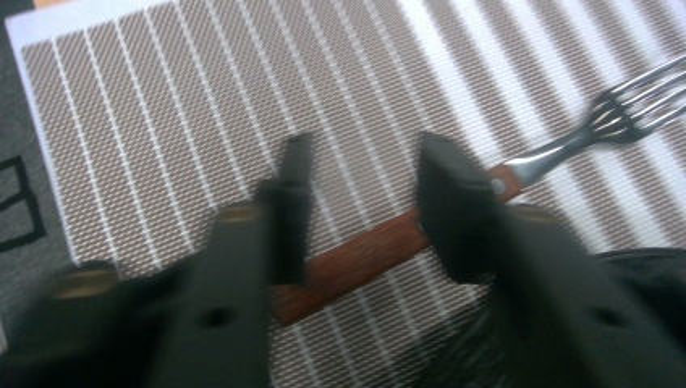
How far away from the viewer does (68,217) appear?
125 millimetres

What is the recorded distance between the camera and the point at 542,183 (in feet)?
0.449

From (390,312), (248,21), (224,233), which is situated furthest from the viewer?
(248,21)

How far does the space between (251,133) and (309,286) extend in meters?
0.062

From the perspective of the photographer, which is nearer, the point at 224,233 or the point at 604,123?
the point at 224,233

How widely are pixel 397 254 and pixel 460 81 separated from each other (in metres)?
0.077

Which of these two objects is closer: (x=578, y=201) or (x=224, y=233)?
(x=224, y=233)

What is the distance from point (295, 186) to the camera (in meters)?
0.083

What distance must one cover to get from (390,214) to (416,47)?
7.1cm

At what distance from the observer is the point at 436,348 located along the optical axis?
123mm

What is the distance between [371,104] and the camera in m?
0.140

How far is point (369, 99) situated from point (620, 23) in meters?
0.118

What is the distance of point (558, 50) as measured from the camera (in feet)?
0.488

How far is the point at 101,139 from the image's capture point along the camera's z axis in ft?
0.430

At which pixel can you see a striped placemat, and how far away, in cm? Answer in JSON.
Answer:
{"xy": [162, 122], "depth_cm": 13.4}

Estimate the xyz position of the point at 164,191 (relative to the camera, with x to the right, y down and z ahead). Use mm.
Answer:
(-66, -1, 129)

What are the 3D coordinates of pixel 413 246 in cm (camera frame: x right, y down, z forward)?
(2.4, 1.8, 11.9)

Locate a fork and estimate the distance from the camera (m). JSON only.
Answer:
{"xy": [364, 256], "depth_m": 0.117}

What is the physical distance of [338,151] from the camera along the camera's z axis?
13.5cm
